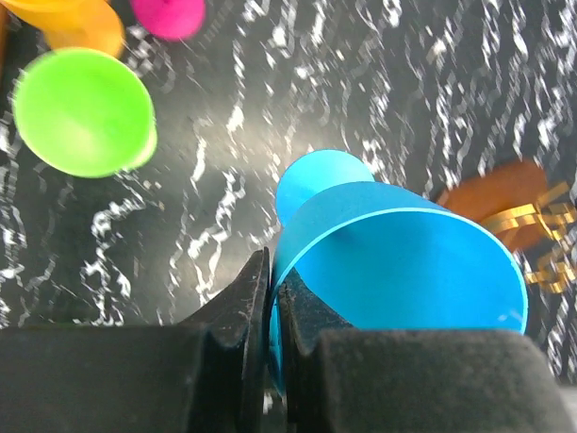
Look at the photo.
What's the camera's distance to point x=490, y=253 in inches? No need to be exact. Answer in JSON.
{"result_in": 5}

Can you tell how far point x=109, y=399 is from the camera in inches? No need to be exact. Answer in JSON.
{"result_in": 1}

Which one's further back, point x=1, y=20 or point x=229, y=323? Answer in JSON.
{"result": "point x=1, y=20"}

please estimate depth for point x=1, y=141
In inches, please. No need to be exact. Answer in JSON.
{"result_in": 14}

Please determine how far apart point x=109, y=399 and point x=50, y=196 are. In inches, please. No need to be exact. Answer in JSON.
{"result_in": 17}

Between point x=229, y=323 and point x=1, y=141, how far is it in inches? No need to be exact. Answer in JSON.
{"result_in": 16}

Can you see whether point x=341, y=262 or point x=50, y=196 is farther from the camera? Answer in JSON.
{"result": "point x=50, y=196"}

